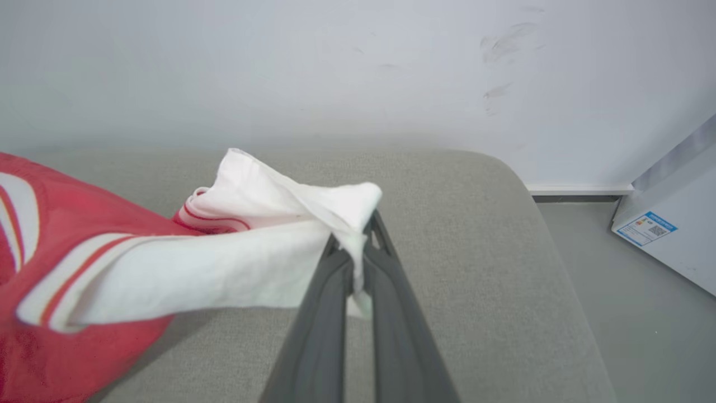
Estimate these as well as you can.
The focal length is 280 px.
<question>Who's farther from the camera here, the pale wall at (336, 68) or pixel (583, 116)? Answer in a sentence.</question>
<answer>Pixel (583, 116) is farther.</answer>
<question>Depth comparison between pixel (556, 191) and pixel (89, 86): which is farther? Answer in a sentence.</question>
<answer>Pixel (556, 191) is the farther one.</answer>
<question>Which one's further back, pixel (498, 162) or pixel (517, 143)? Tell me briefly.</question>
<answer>Pixel (517, 143), I'd say.</answer>
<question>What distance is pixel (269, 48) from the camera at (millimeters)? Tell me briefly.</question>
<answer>Around 439 millimetres.</answer>
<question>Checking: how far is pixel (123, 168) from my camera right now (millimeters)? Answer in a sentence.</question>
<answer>It's about 409 millimetres away.</answer>
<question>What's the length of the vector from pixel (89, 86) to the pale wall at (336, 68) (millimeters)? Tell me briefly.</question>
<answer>Just about 460 millimetres.</answer>
